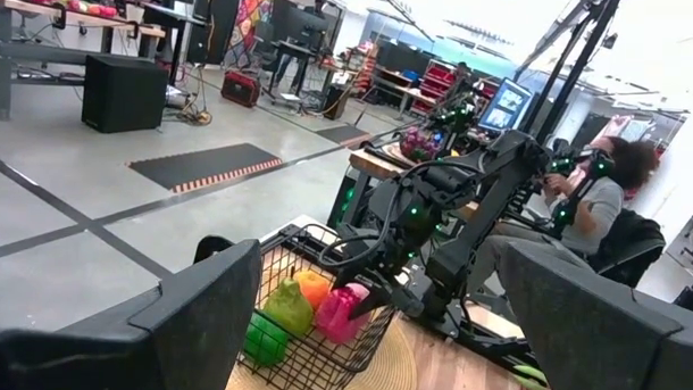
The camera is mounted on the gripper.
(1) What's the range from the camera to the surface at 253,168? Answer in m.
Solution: 3.36
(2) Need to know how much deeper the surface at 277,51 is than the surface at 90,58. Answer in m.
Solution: 2.64
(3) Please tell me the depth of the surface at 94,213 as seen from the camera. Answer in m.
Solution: 2.06
